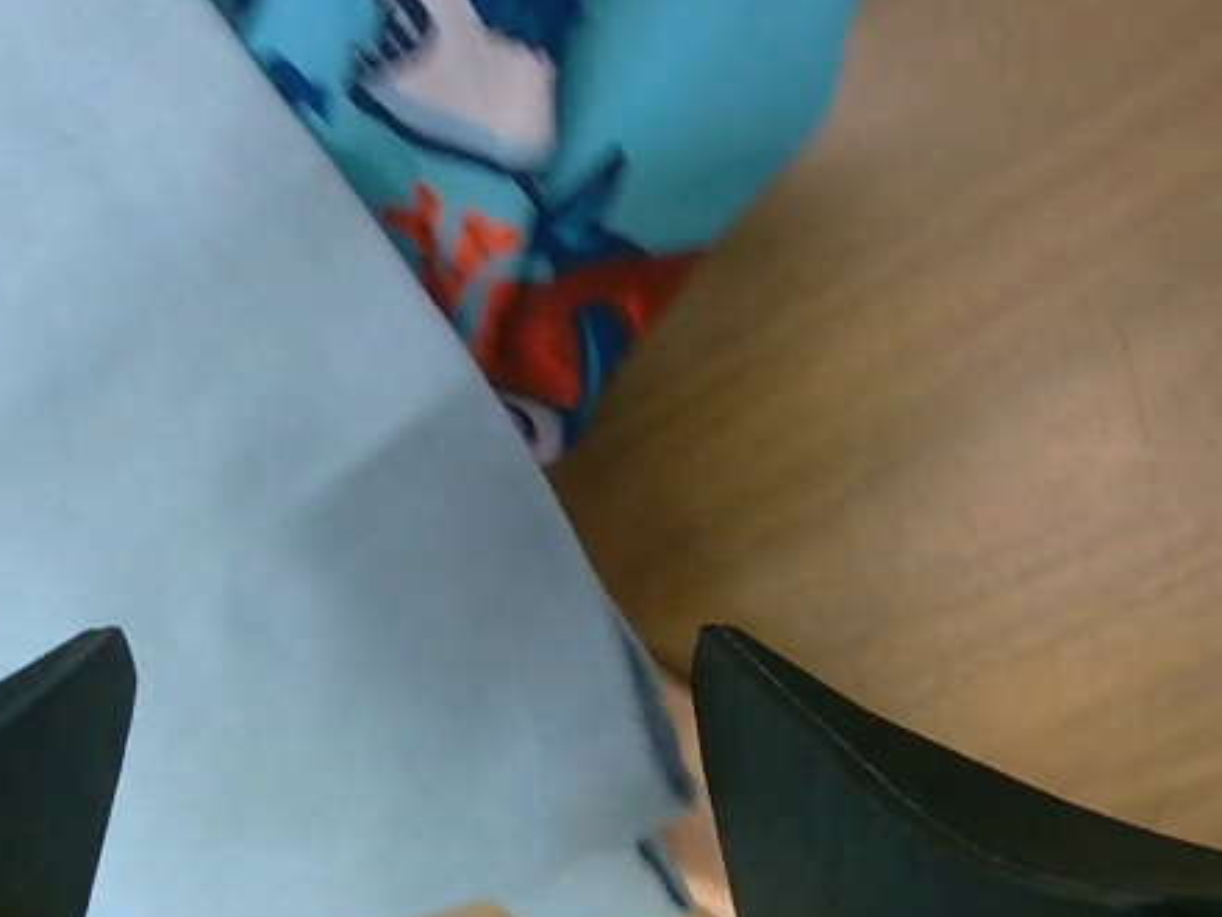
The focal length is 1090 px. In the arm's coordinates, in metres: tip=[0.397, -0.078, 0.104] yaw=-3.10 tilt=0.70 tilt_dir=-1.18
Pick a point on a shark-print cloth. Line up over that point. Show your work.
Shark-print cloth: pixel (473, 34)
Spot straight below the gripper: (536, 517)
Offset right in the image ~ 0.005 m, after correcting for the viewing angle (in raw pixels, the point is left of the landing spot)
Offset up in the image ~ 0.082 m
Image right, in the arm's axes = (cos(yaw), sin(yaw)) = (cos(-3.10), sin(-3.10)) = (-0.999, -0.042)
Image up, in the arm's axes = (-sin(yaw), cos(yaw)) = (0.042, -0.999)
Move = offset right * image right + offset up * image up = 0.005 * (-0.999, -0.042) + 0.082 * (0.042, -0.999) = (-0.002, -0.082) m
Target = tip + move = (0.397, -0.078) + (-0.002, -0.082) = (0.395, -0.160) m
Length of the move = sqrt((-0.002)**2 + (-0.082)**2) = 0.082 m
Already lined up (within 0.02 m)? 0.082 >= 0.02, so no
